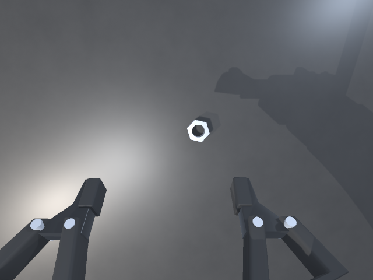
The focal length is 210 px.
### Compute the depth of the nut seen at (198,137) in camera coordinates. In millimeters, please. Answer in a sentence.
Measured from the camera, the nut seen at (198,137) is 344 mm away.

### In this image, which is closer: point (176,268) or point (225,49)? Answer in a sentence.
Weighing point (176,268) against point (225,49) for camera distance, the nearer is point (225,49).

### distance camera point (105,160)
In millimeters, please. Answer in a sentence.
From the viewpoint of this photo, point (105,160) is 367 mm away.

